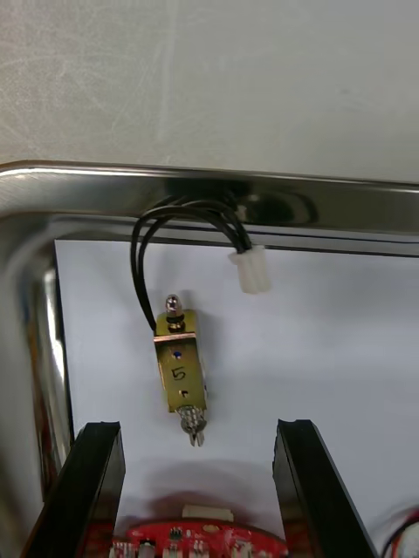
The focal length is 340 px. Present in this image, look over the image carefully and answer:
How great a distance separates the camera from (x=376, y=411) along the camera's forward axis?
0.436ft

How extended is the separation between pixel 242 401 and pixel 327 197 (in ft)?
0.28

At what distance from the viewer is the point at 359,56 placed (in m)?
0.10

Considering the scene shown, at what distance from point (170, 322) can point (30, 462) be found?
77mm

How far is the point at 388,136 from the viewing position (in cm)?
10.3

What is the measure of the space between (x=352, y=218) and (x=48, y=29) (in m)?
0.10

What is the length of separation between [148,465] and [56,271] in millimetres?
89

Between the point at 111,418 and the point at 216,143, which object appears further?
the point at 111,418

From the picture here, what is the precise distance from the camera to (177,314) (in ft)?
0.36

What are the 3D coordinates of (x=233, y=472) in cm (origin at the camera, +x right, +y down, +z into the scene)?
(1.4, 8.5, 14.3)

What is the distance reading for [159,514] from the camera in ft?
0.49

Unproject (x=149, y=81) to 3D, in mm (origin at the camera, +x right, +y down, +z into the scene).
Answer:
(-15, -55, 99)

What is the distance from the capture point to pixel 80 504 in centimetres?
7.4

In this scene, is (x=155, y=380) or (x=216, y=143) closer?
(x=216, y=143)

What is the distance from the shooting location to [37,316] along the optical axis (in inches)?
4.48

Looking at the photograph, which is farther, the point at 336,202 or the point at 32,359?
the point at 32,359

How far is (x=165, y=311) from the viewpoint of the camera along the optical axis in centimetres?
11.9
